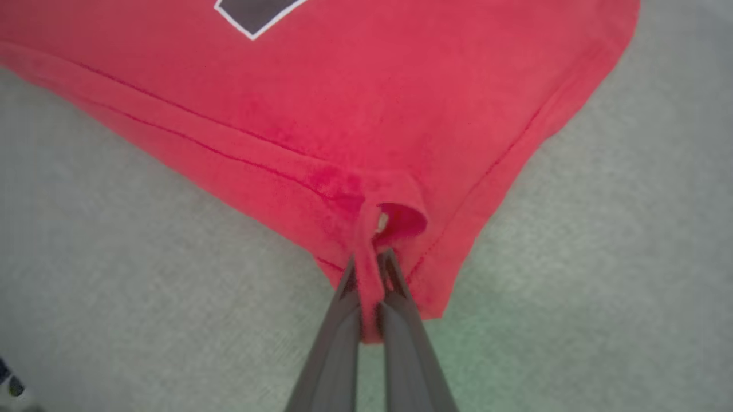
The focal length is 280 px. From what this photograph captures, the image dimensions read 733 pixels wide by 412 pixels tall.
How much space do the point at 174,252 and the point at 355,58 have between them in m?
0.130

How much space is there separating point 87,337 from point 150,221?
64mm

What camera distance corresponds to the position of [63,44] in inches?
5.49

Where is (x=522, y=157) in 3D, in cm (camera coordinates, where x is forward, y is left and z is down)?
(13.3, -7.5, -2.3)

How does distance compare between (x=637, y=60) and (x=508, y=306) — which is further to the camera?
(x=637, y=60)

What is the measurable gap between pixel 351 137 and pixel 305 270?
0.221 ft

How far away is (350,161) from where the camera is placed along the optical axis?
131 millimetres

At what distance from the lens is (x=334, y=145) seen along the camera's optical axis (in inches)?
5.23

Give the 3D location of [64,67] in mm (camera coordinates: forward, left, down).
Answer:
(135, 153, -71)

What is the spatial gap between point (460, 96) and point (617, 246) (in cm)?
11.3

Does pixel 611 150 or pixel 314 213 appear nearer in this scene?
pixel 314 213

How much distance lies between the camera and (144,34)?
5.55 inches

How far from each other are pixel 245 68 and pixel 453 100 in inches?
4.07

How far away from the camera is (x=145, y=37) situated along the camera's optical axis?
5.54 inches

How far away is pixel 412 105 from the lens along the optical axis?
13.6 cm

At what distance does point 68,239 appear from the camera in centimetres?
13.8

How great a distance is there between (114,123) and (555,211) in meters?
0.226

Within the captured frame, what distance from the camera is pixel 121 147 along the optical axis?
14.4cm

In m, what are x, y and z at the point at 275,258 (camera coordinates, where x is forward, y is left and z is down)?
(0.135, 0.043, 0.026)

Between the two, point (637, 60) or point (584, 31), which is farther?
point (637, 60)

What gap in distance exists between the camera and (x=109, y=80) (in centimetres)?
13.5
